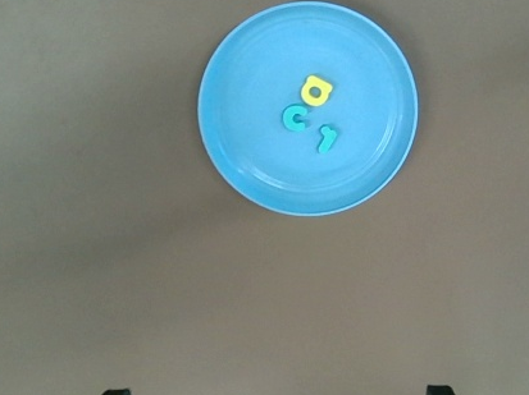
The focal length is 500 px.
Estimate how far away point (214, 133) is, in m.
0.459
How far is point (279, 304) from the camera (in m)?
0.570
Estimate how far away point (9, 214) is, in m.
0.509
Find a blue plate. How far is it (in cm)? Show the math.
Position in the image: (305, 154)
Opposite edges: (199, 108), (416, 108)
Size in the image = 416 - 199 = 217 px
Actual size ~ 19.6 cm
Depth = focal length * actual size / size in the image = 500 * 19.6 / 217 = 45.2 cm
